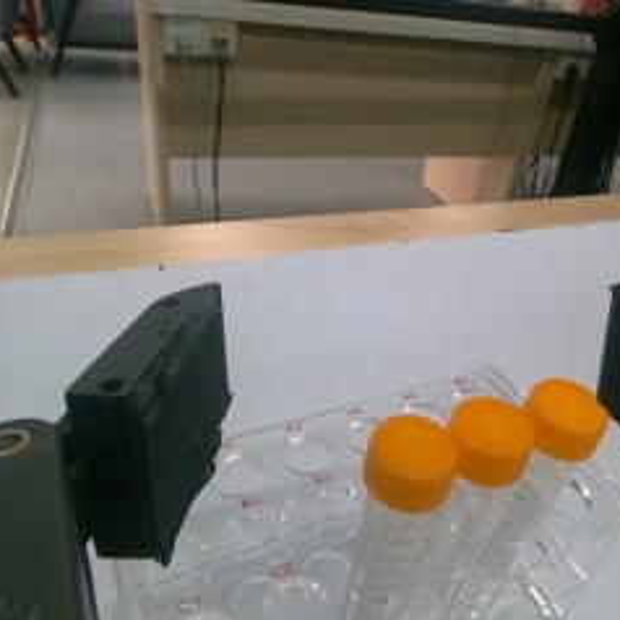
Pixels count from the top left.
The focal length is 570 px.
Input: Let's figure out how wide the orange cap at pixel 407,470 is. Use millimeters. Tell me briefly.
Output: About 19 millimeters across.
